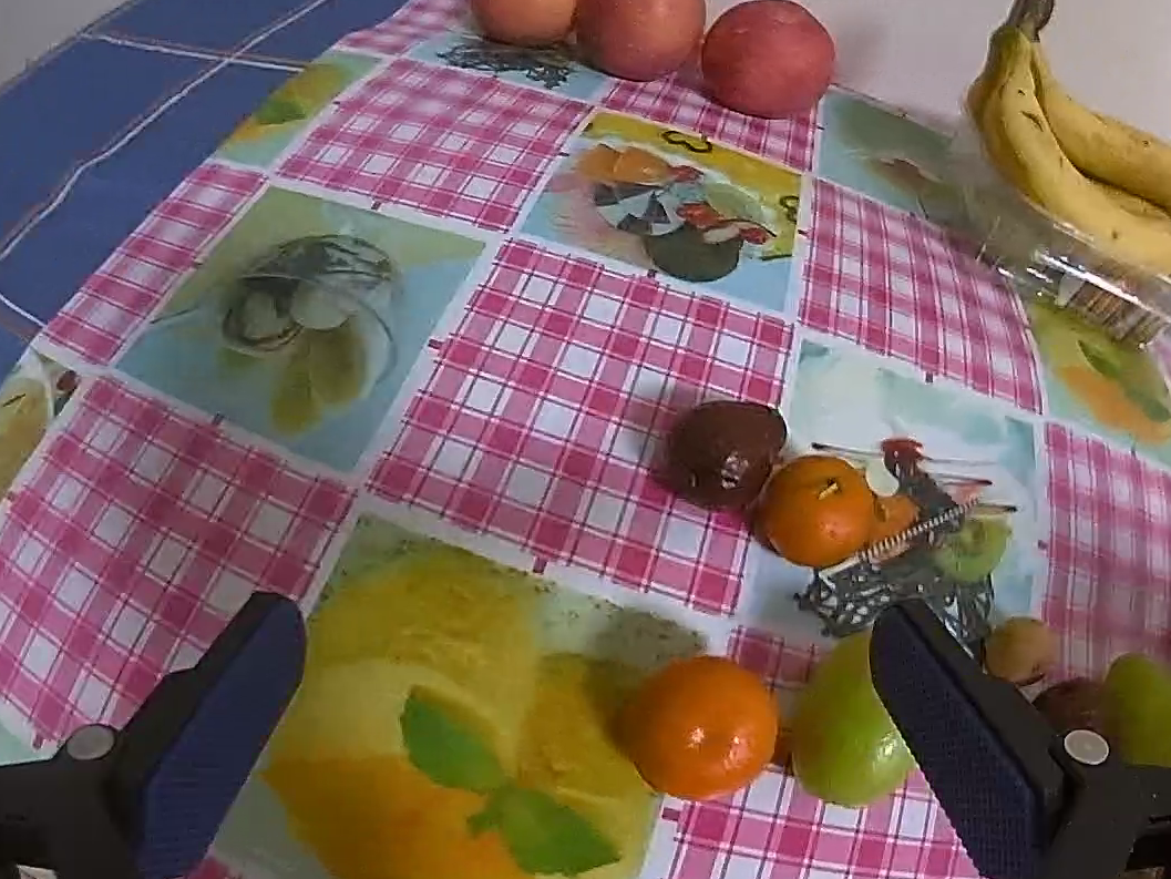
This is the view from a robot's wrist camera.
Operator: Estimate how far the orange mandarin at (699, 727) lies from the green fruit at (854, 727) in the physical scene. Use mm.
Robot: Straight line: 41mm.
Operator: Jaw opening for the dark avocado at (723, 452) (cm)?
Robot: 3.4cm
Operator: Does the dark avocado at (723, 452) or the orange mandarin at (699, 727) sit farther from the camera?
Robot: the dark avocado
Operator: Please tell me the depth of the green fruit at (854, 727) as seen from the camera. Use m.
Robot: It's roughly 0.147m from the lens.
